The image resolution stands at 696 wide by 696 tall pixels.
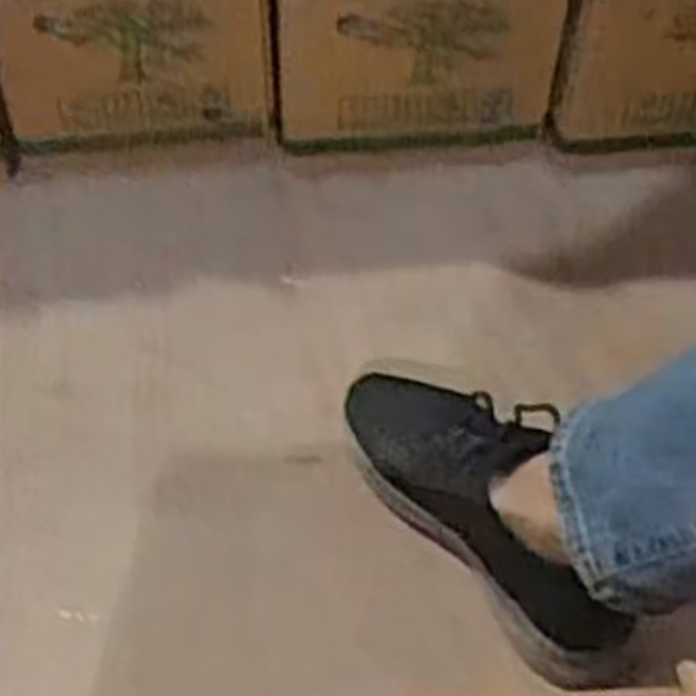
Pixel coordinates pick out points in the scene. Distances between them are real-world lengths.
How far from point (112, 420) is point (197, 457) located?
0.065 metres

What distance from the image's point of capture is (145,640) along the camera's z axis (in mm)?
754

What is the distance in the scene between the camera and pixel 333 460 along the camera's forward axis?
0.836 metres

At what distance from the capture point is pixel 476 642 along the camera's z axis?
0.759 metres

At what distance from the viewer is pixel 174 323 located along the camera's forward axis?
0.888 metres

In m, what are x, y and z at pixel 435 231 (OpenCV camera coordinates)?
(0.071, -0.096, 1.033)

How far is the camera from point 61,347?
0.867m

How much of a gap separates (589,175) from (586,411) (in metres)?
0.376

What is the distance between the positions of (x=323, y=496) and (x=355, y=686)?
0.426 feet

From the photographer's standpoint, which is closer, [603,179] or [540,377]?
[540,377]

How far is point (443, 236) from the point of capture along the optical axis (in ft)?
3.409

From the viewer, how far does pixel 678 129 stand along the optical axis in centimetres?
98.4

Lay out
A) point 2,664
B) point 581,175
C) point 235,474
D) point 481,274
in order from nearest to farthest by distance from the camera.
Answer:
1. point 2,664
2. point 235,474
3. point 481,274
4. point 581,175

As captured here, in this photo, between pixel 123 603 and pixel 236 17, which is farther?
pixel 236 17

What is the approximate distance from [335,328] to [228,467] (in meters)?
0.133

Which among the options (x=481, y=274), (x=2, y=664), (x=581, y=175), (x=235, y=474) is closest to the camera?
(x=2, y=664)

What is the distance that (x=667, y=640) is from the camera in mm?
747

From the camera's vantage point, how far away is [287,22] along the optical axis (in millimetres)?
886

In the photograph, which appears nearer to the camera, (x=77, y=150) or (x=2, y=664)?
(x=2, y=664)

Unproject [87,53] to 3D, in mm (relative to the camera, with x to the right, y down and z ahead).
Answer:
(-189, -215, 885)

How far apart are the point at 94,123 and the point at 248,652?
0.428 metres

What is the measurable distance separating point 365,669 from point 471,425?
0.161 metres

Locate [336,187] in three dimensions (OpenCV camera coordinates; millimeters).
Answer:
(-9, -130, 1001)
